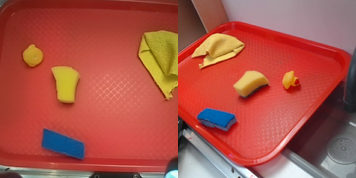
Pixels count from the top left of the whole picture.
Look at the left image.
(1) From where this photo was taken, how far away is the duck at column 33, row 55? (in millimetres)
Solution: 298 millimetres.
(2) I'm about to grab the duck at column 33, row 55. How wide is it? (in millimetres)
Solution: 32 millimetres.
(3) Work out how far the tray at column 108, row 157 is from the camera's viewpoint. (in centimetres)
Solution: 29.3 centimetres.
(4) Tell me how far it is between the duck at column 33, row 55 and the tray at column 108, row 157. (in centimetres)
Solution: 21.3 centimetres.
